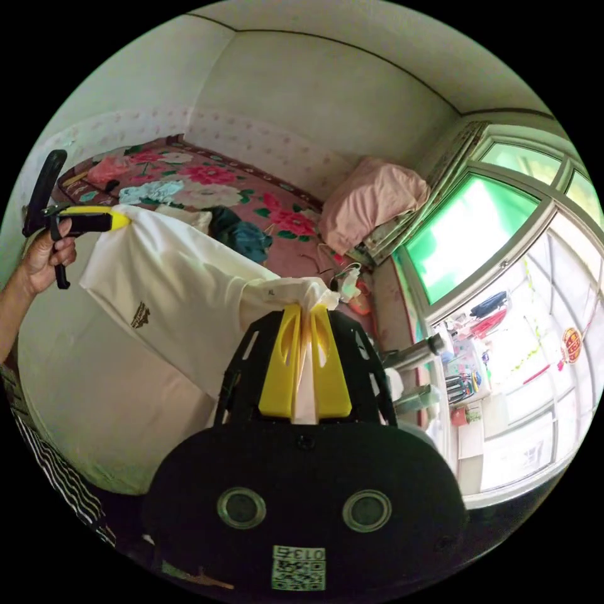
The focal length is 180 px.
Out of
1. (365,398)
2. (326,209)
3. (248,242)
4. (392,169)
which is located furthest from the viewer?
(326,209)

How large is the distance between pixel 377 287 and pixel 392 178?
849mm

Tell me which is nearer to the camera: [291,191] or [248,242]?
[248,242]

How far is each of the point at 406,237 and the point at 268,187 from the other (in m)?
1.400

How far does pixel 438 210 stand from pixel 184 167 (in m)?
2.312

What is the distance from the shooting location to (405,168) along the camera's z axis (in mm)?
1007

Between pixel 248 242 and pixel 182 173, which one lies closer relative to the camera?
pixel 248 242

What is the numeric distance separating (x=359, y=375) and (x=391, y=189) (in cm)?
146.2

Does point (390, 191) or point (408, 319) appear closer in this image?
point (408, 319)

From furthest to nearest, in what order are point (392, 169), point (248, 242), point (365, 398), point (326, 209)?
point (326, 209) > point (392, 169) > point (248, 242) > point (365, 398)

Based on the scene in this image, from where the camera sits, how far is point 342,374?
7.2 cm

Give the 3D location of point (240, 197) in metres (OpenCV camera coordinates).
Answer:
(-0.504, -0.879, 1.196)

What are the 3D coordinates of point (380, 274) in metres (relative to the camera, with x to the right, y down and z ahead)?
(0.615, -0.271, 1.317)

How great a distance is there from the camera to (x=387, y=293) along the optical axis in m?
1.135

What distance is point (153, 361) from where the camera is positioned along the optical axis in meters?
0.379

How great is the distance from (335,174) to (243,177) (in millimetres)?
1056

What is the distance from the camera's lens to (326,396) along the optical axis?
64 mm

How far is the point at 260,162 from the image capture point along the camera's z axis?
68.65 inches

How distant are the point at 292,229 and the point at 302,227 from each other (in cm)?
12.8

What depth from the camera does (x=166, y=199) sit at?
770 millimetres

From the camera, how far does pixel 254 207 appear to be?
1191mm

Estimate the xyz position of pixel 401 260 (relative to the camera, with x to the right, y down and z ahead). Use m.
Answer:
(0.803, -0.389, 1.301)

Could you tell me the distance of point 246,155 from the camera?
168.1 centimetres
